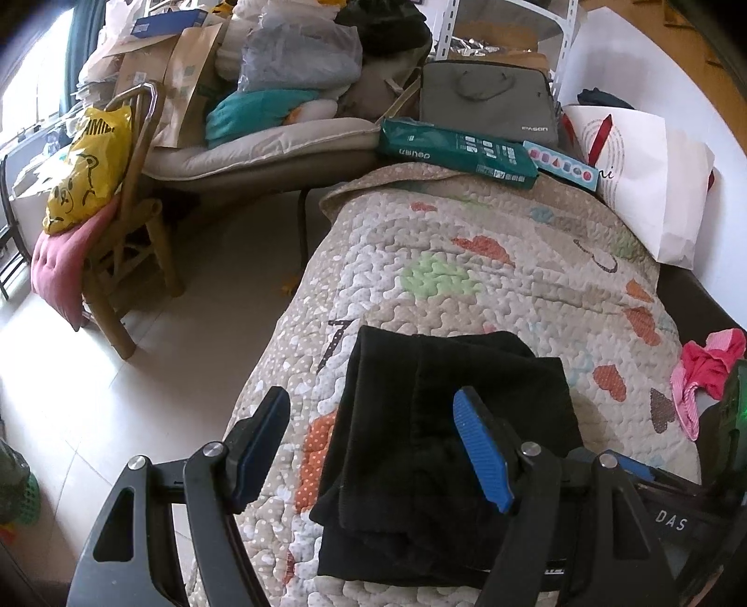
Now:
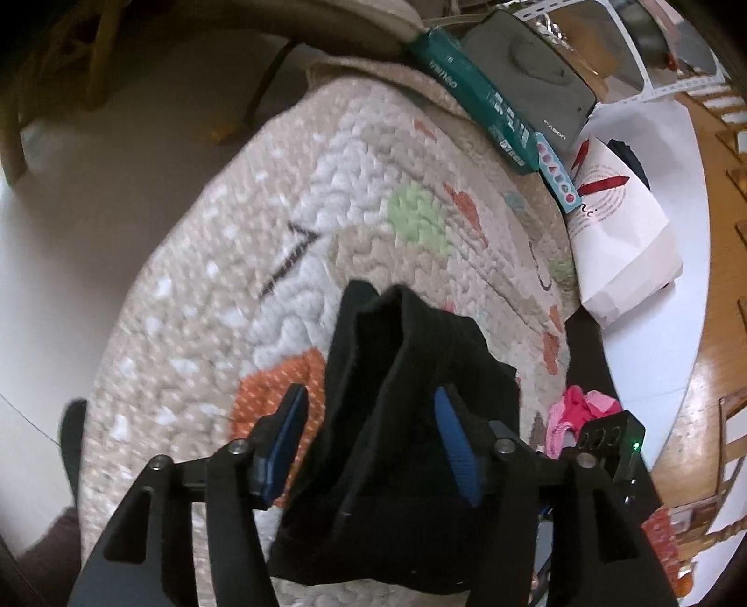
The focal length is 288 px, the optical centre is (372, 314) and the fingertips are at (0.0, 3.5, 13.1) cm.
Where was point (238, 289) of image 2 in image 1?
[303, 371]
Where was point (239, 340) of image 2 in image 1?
[306, 400]
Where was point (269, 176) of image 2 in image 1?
[311, 298]
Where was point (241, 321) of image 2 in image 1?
[306, 388]
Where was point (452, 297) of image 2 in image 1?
[490, 322]
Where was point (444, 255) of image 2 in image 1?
[470, 293]
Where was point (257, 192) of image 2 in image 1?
[305, 311]
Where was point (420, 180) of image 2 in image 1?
[428, 248]
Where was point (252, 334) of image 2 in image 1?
[314, 394]
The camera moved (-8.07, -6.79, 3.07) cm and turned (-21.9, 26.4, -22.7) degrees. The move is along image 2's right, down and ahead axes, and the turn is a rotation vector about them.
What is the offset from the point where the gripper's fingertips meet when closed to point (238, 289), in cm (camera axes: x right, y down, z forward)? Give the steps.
Match in image 1: (303, 371)
Lens distortion: small
Without the rotation = (303, 371) rotated by (21.9, -26.4, 22.7) degrees = (132, 187)
Disparity in x = 132 - 238 = -106 px
Pixels from centre = 132 - 372 = -240 px
Depth = (focal length * move right - pixels from centre * move ahead) / disparity = (288 * (-8.07) - (-240) * 3.07) / (-106) = (-2324.16 - (-736.8)) / (-106) = -1587.36 / (-106) = 15.0 cm
Right of the camera ~ -7.6 cm
Down from the camera ~ -1.4 cm
From the fingertips = (right, down, depth) - fingertips = (-7.6, -1.4, 15.0) - (0.0, 3.5, 13.1) = (-7.6, -4.9, 1.9) cm
Between the fingers? no
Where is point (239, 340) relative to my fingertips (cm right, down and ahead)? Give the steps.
Match in image 1: (306, 400)
Lens distortion: small
Without the rotation = (306, 400) rotated by (21.9, -26.4, 22.7) degrees = (128, 225)
Disparity in y = 225 - 340 = -115 px
Pixels from centre = 225 - 314 = -89 px
Depth = (focal length * move down - pixels from centre * move ahead) / disparity = (288 * (-6.79) - (-89) * 3.07) / (-115) = (-1955.52 - (-273.23)) / (-115) = -1682.29 / (-115) = 14.6 cm
Right of the camera ~ -7.3 cm
Down from the camera ~ 1.4 cm
From the fingertips = (right, down, depth) - fingertips = (-7.3, 1.4, 14.6) - (0.0, 3.5, 13.1) = (-7.3, -2.1, 1.5) cm
Between the fingers? no
